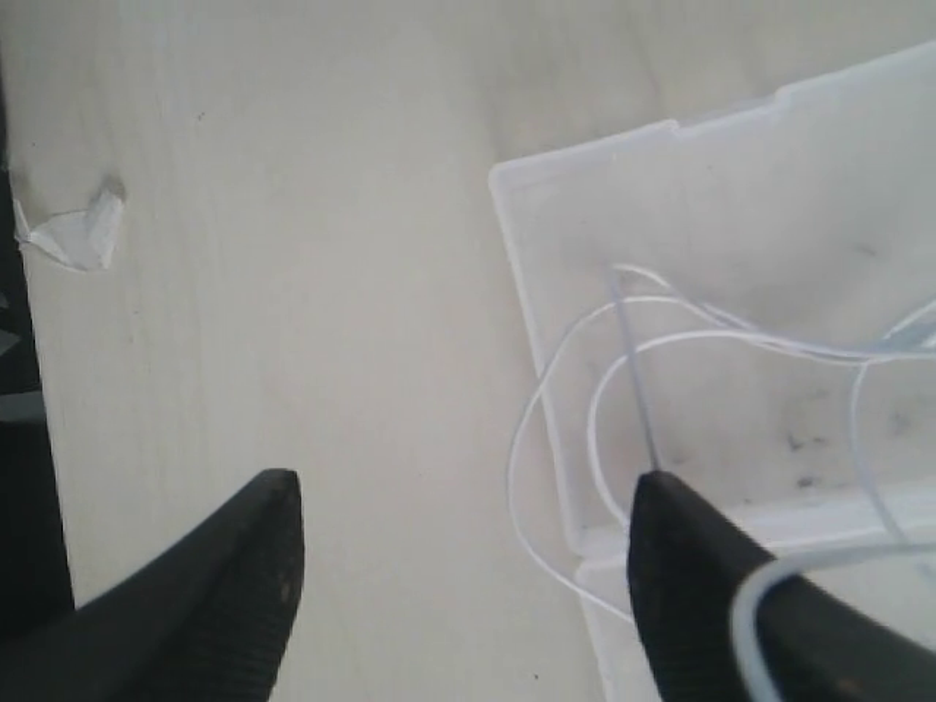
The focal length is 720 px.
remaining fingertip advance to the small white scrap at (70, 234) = 120 millimeters
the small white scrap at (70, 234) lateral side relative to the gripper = Left
